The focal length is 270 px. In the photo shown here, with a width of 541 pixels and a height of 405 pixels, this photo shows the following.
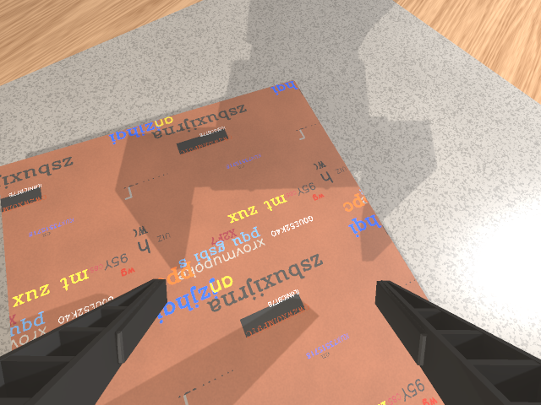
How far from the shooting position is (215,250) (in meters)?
0.129

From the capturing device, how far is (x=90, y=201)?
13.5cm

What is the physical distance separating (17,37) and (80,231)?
17.0 centimetres

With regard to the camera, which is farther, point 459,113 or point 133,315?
point 459,113

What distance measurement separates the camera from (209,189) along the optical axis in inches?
5.53

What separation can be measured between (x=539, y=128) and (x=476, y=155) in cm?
5.5

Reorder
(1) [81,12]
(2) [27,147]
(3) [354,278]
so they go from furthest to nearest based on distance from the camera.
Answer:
(1) [81,12], (2) [27,147], (3) [354,278]

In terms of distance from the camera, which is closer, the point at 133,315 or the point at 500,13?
the point at 133,315

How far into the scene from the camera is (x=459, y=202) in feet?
0.518

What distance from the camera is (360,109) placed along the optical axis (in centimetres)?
18.2

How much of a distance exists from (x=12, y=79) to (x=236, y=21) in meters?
0.156

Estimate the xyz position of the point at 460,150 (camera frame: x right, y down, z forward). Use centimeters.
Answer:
(11.9, -3.3, 17.2)

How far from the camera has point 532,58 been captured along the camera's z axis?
0.209m

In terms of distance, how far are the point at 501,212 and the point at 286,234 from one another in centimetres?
12.7

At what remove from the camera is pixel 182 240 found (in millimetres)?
130

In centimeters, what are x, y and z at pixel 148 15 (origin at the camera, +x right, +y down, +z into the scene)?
(-9.3, -14.2, 20.9)

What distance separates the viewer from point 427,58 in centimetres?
20.3
